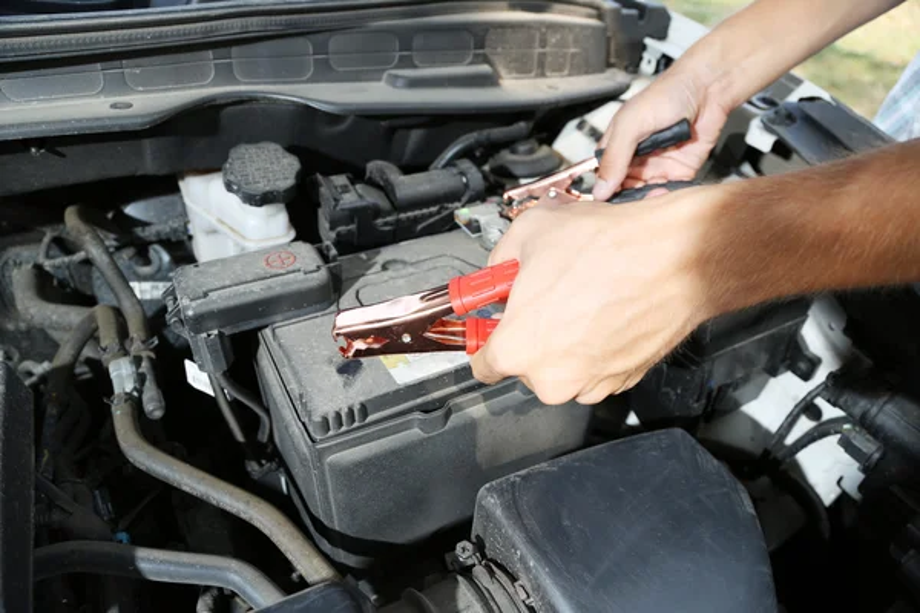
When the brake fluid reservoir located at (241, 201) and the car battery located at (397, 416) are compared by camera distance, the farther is the brake fluid reservoir.
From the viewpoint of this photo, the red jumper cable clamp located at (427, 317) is 63.4cm away.
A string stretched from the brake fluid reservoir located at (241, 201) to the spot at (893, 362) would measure 52.9cm.
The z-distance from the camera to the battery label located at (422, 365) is 67.2cm.
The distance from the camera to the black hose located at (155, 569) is 62.5cm.
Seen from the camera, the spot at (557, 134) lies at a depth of 103.9cm.
